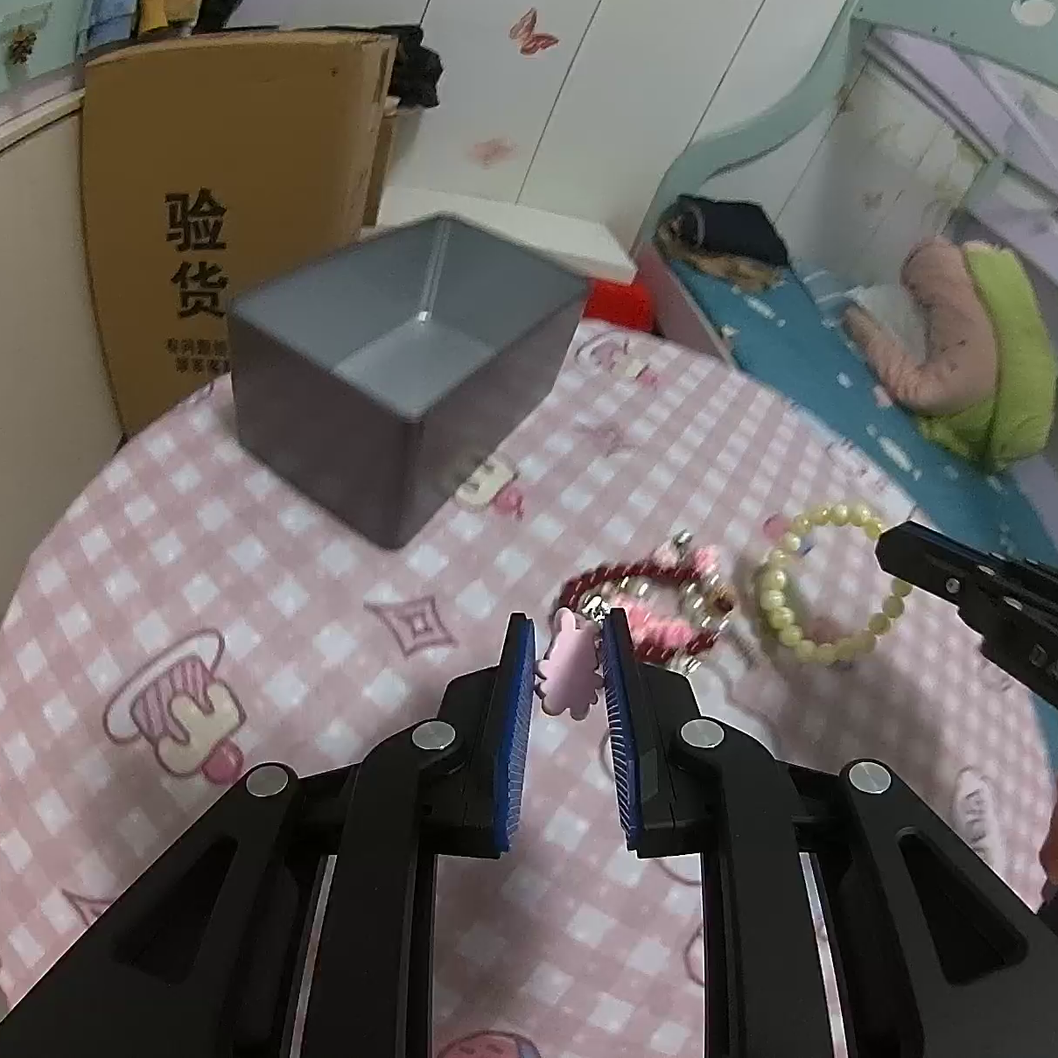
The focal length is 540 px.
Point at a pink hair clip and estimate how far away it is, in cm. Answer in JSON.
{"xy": [570, 676], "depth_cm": 12.7}
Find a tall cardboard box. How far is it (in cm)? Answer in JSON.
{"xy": [224, 210], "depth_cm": 56.7}
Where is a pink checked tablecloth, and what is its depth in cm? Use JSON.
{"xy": [224, 586], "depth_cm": 16.2}
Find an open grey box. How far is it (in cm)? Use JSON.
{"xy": [399, 359], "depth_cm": 26.5}
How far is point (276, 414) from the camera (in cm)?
17.4
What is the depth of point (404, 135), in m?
1.107
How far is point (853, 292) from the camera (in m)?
1.357
